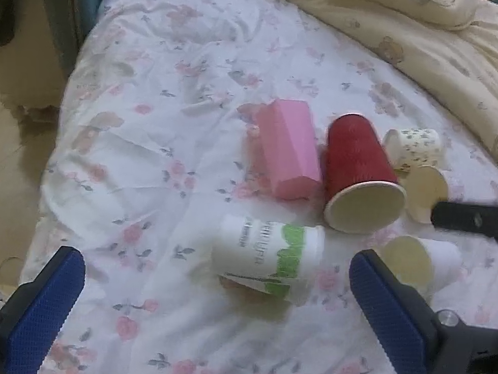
Looking at the picture, what's the actual width of the pink box at pixel column 286, row 122, in centimetres? Just the number.
Answer: 5.7
I want to know how far the red ribbed cup at pixel column 365, row 198 is from the camera. I need it in centimetres. Just the number.
Answer: 27.6
Tell me how long the pink box at pixel column 286, row 122 is, end to end. I need it in centimetres. Just the number.
Answer: 10.8
What is the distance between the camera and the pink box at pixel column 286, row 122, in centimetres? Just the number.
Answer: 32.1
